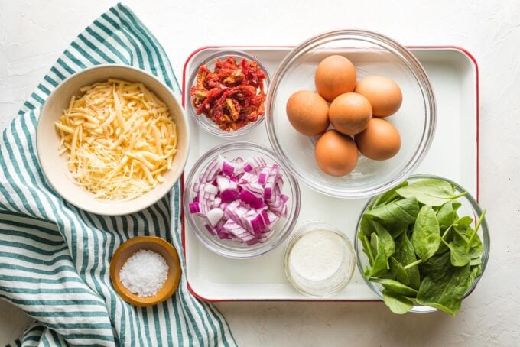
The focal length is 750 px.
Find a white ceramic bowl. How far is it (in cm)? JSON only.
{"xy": [59, 161], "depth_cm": 81.5}
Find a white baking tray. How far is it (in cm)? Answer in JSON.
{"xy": [329, 209], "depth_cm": 84.4}
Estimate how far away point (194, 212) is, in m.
0.82
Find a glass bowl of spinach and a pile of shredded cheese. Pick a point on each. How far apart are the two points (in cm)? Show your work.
Glass bowl of spinach: at (422, 245), depth ≈ 76.8 cm
Pile of shredded cheese: at (118, 140), depth ≈ 80.6 cm
Offset in the image plane ≈ 33.8 cm
Depth offset = 80.6 - 76.8 = 3.8 cm
Straight-line distance = √(offset in the image plane² + depth offset²) = √(33.8² + 3.8²) = 34.0 cm
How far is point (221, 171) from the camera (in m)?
0.83
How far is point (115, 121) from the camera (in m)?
0.81
